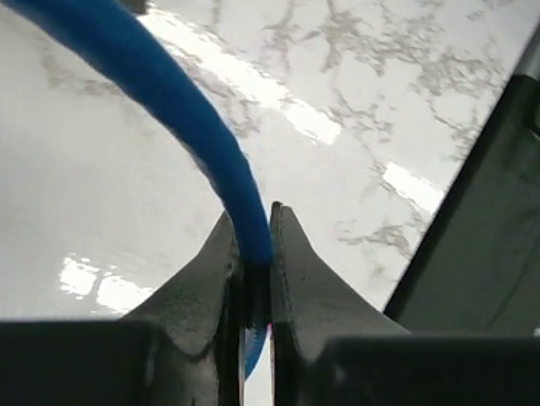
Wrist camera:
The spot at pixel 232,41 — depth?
270 millimeters
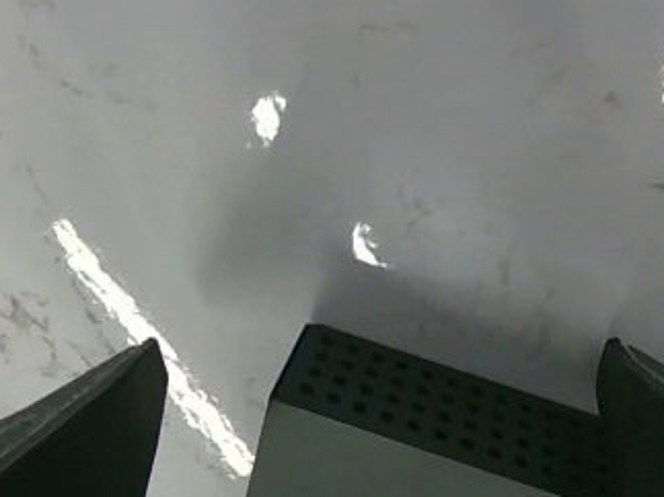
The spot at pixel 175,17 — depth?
140 millimeters
